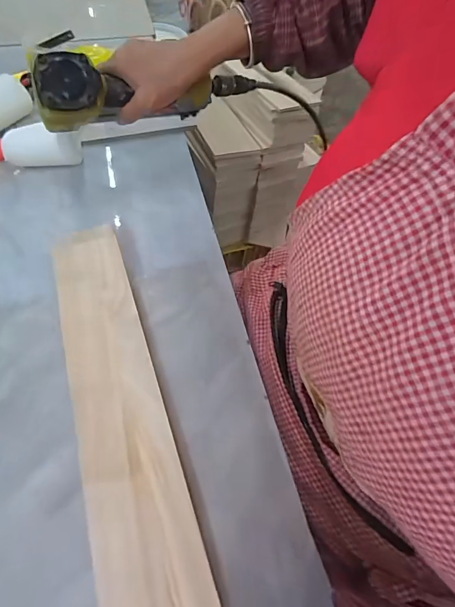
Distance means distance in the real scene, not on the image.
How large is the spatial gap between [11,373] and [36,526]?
0.420ft

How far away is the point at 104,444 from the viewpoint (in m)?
0.235

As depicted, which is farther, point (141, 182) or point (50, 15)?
point (50, 15)

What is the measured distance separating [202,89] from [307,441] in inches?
14.84

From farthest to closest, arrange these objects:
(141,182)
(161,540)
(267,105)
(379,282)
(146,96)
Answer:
(267,105), (141,182), (146,96), (161,540), (379,282)

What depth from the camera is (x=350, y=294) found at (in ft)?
0.606

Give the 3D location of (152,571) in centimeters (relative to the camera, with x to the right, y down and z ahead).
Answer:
(-4.1, 13.4, 20.6)

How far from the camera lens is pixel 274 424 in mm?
354

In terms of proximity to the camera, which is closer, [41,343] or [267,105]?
[41,343]

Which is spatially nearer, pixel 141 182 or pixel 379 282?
pixel 379 282

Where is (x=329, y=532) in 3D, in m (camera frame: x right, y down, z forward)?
(0.081, 0.184, 0.344)

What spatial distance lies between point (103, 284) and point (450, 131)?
242 millimetres

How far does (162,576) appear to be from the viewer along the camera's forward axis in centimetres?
20.6

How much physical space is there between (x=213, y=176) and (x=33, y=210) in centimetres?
37.4

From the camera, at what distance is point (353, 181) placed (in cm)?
17.8

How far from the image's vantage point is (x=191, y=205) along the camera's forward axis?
48.2cm

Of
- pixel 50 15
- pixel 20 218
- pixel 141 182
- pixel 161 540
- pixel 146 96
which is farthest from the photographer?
pixel 50 15

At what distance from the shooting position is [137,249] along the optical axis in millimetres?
432

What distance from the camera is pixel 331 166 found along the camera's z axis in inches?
10.15

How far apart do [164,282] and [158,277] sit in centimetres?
1.1

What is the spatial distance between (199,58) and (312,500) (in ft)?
1.373

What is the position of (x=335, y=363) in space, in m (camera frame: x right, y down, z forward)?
(0.062, 0.032, 0.231)

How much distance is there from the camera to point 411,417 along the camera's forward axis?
0.646 feet
